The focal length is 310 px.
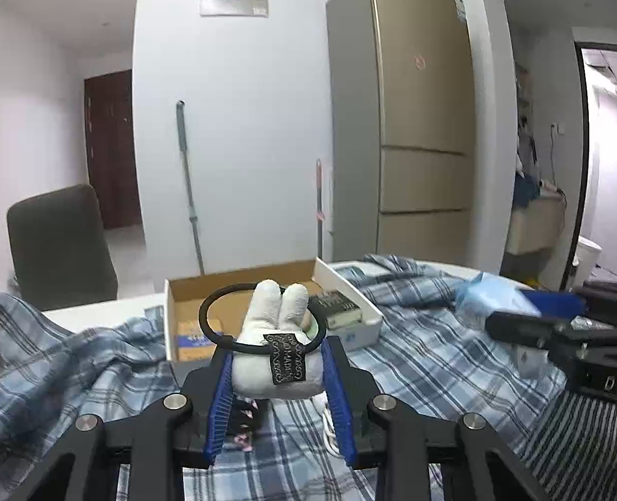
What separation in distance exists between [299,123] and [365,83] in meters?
0.436

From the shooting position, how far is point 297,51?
127.6cm

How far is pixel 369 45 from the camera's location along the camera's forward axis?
965 mm

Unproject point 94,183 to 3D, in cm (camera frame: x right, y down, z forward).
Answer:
(-280.4, -93.5, 323.4)

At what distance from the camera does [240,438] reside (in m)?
0.217

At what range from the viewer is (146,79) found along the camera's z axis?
1086mm

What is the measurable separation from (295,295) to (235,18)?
1.548m

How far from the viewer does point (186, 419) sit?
0.069 m

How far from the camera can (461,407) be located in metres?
0.246

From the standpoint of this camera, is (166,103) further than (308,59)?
No

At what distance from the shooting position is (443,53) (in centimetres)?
97.9

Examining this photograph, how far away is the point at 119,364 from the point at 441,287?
432 millimetres

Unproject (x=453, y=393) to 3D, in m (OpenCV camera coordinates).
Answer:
(0.155, 0.145, 0.265)

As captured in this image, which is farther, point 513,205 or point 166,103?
point 513,205

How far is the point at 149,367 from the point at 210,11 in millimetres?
1526

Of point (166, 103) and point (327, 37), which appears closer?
point (166, 103)

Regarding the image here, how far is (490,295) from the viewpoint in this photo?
6.44 inches

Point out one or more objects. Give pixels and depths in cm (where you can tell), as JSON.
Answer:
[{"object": "black hair band", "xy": [230, 323]}, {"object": "white plush toy", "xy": [275, 342], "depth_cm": 11.0}, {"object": "plaid cloth", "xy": [428, 357], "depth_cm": 32.9}, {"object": "open cardboard box", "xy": [240, 298]}]
